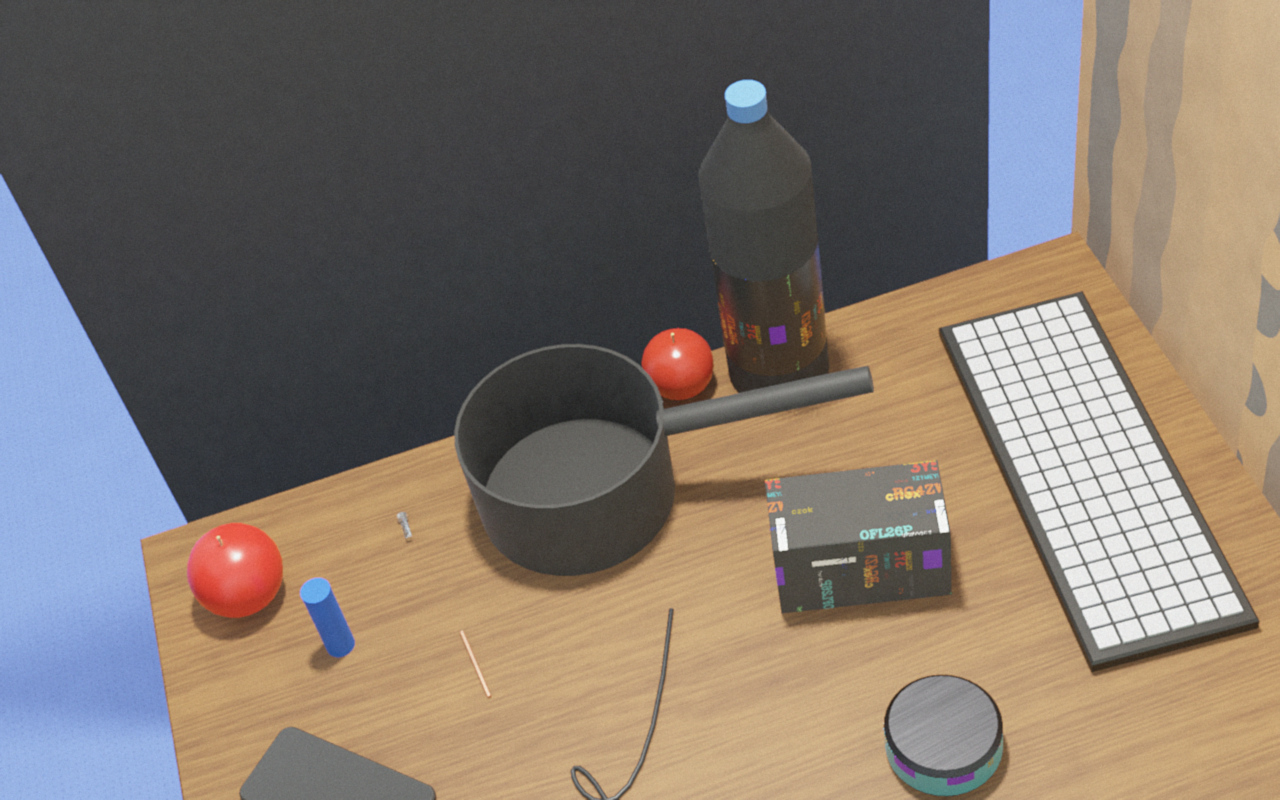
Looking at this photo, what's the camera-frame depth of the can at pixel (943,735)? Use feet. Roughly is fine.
4 feet.
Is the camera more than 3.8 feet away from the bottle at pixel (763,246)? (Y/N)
Y.
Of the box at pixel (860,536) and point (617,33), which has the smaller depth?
The box at pixel (860,536).
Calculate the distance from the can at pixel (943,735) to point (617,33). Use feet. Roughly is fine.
2 feet.
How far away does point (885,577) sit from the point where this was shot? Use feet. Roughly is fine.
5 feet.
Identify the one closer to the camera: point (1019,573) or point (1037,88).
Point (1019,573).
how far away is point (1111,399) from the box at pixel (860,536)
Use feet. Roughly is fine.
1 foot.
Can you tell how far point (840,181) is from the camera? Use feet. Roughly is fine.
6 feet.
